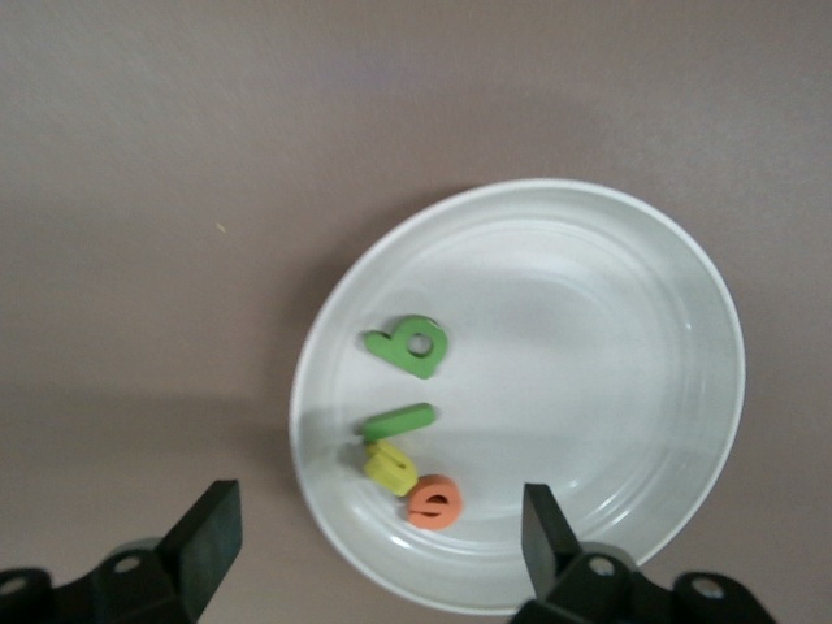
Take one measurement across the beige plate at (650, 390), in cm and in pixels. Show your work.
True size ~ 19.5 cm
Edges: (298, 475), (735, 308)
Size in the image = sqrt((735 - 298)**2 + (475 - 308)**2) = 468 px
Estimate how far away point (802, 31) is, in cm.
21.5
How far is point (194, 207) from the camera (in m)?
0.198
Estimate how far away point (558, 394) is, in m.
0.234
